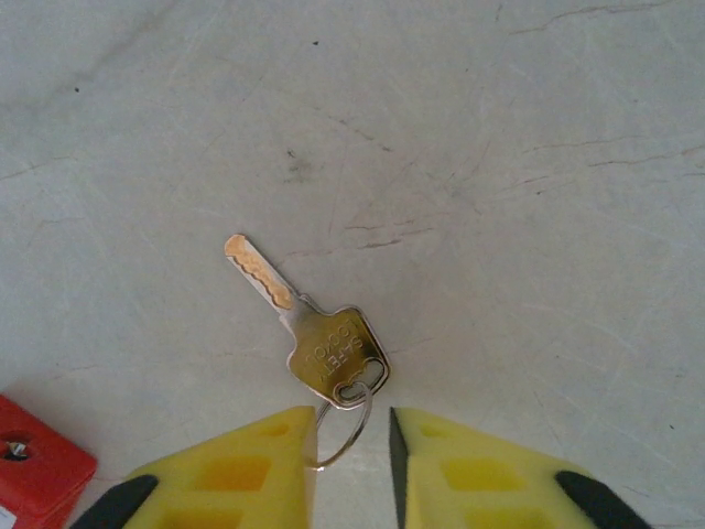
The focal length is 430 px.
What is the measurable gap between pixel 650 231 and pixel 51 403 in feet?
0.539

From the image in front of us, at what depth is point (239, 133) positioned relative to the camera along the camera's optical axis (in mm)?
105

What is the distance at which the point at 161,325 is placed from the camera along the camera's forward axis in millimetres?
116

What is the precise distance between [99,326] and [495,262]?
0.106 metres

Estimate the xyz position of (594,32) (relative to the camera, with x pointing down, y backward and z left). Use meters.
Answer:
(-0.050, -0.091, -0.052)

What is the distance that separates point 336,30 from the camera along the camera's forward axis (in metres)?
0.098

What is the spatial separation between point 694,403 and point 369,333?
7.7 centimetres

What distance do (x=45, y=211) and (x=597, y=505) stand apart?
137 mm

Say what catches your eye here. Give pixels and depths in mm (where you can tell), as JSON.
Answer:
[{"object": "key ring", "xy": [358, 402]}, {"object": "table", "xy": [495, 165], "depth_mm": 98}]

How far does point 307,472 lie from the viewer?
7.7 centimetres

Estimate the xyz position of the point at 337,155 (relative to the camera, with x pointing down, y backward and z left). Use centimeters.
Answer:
(-2.6, -10.3, 0.2)

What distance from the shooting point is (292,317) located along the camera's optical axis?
0.110 m

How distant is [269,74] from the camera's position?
0.335 ft

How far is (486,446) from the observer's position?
72mm

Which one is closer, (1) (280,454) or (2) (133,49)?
(1) (280,454)

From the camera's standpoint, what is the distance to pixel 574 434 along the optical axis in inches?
4.13

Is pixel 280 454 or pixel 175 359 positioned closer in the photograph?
pixel 280 454

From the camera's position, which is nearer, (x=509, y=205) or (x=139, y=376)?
(x=509, y=205)
